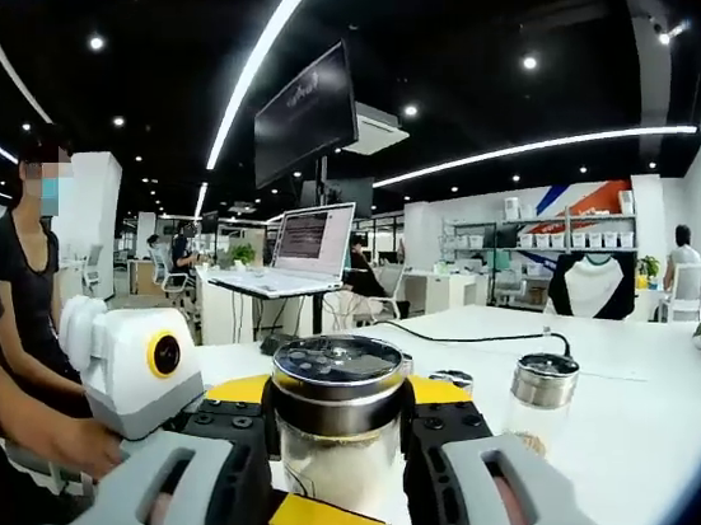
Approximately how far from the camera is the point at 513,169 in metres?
4.391

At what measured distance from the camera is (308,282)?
2.407 feet

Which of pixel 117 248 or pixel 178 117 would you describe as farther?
pixel 117 248

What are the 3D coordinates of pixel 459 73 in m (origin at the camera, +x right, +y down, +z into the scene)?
(1.223, -2.051, 2.214)

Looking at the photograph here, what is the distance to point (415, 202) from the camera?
588.0 centimetres

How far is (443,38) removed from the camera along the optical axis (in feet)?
5.745

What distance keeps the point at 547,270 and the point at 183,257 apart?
592.4 cm

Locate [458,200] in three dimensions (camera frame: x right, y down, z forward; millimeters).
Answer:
(2380, -1353, 5457)

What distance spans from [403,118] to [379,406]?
3.917 metres

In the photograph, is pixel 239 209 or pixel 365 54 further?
pixel 239 209

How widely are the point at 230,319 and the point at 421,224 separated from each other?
15.761 feet

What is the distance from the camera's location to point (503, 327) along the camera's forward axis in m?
0.723

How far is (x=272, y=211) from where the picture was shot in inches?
229.51

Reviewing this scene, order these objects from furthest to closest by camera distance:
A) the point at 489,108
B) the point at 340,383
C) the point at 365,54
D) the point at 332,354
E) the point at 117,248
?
the point at 117,248
the point at 489,108
the point at 365,54
the point at 332,354
the point at 340,383

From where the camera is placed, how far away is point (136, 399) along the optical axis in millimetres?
90

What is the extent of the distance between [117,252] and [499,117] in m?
7.907

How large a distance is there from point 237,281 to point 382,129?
9.244ft

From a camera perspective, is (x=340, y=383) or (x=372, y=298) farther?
(x=372, y=298)

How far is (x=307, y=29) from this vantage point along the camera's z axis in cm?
175.8

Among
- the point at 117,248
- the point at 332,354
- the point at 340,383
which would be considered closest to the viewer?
the point at 340,383

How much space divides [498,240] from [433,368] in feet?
11.744

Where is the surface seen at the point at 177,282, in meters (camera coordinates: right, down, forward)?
(-2.333, 0.287, 3.093)

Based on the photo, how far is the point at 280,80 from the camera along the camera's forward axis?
8.293 ft
